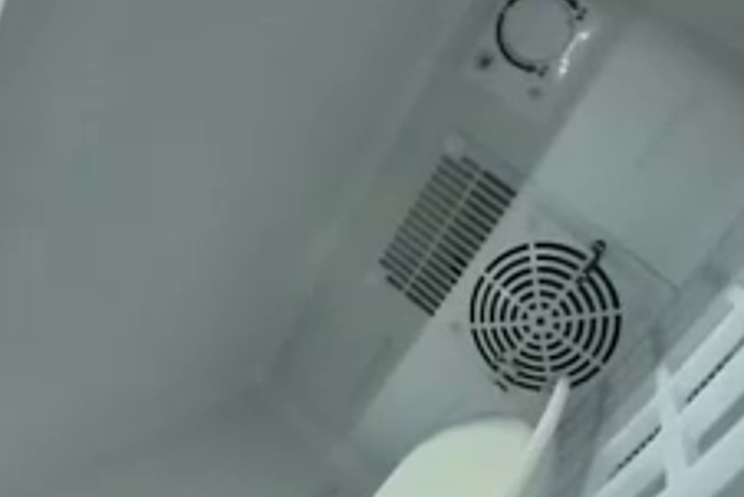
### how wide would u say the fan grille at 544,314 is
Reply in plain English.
About 0.082m.

